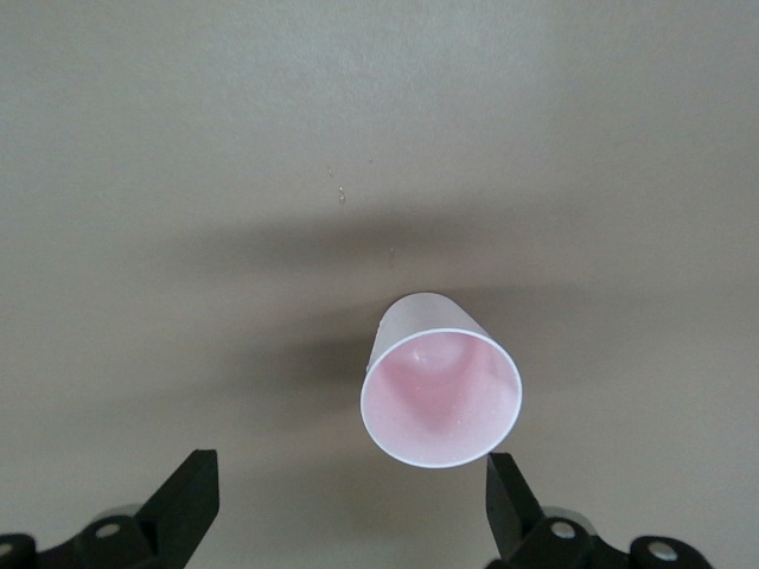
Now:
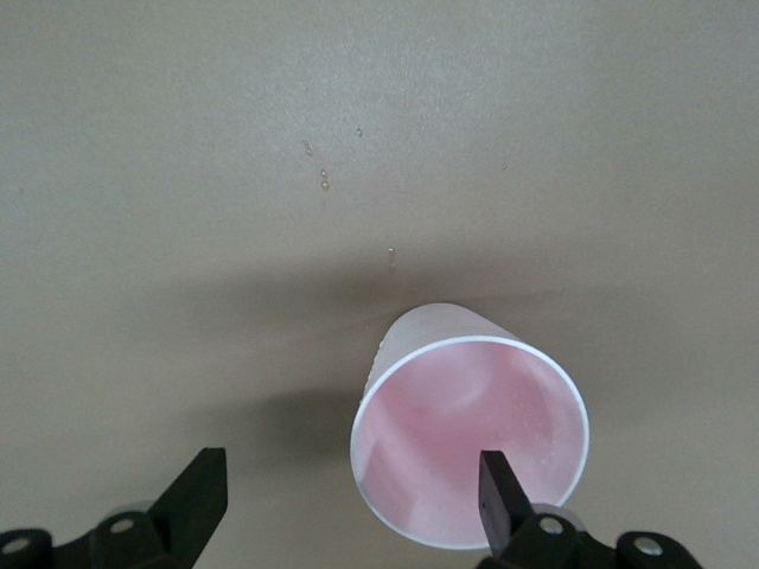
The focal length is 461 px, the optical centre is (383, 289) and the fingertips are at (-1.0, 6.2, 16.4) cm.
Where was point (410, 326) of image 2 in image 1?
[406, 313]
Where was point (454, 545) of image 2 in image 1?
[428, 465]
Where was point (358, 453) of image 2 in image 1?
[365, 404]
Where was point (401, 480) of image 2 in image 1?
[393, 421]
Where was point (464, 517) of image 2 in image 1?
[435, 447]
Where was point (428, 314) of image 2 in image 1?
[421, 304]
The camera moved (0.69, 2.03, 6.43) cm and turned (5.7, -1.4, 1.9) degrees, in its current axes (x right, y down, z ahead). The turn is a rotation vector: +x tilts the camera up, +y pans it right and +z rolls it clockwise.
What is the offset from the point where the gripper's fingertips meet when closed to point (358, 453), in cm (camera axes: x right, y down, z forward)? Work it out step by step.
In image 1: (365, 404)
Lens distortion: small
With the camera's turn undone = (365, 404) rotated by (-5.7, 1.4, -1.9) degrees = (381, 454)
Disparity in x = 381 − 358 = 23 px
Pixels from centre = 381 − 383 = -2 px
Depth = (focal length × move right − pixels from centre × move ahead) ÷ disparity = (461 × 0.69 − (-2) × 6.43) ÷ 23 = (318.09 − (-12.86)) ÷ 23 = 330.95 ÷ 23 = 14.4 cm
Right of the camera = (x − centre x) × depth ÷ focal length = (358 − 383) × 14.4 ÷ 461 = -0.8 cm
Down from the camera = (y − centre y) × depth ÷ focal length = (453 − 289) × 14.4 ÷ 461 = 5.1 cm
Offset = (right, down, depth) − fingertips = (-0.8, 5.1, 14.4) − (-1.0, 6.2, 16.4) = (0.2, -1.1, -2.0) cm
Between the fingers? maybe
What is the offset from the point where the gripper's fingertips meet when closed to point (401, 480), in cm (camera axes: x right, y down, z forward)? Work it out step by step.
In image 1: (393, 421)
Lens distortion: small
With the camera's turn undone = (393, 421) rotated by (-5.7, 1.4, -1.9) degrees = (410, 472)
Disparity in x = 410 − 401 = 9 px, too small to triangulate
Estimated depth ≈ 16.7 cm
Right of the camera = (x − centre x) × depth ÷ focal length = (401 − 383) × 16.7 ÷ 461 = 0.7 cm
Down from the camera = (y − centre y) × depth ÷ focal length = (480 − 289) × 16.7 ÷ 461 = 6.9 cm
Offset = (right, down, depth) − fingertips = (0.7, 6.9, 16.7) − (-1.0, 6.2, 16.4) = (1.7, 0.7, 0.3) cm
Between the fingers? yes
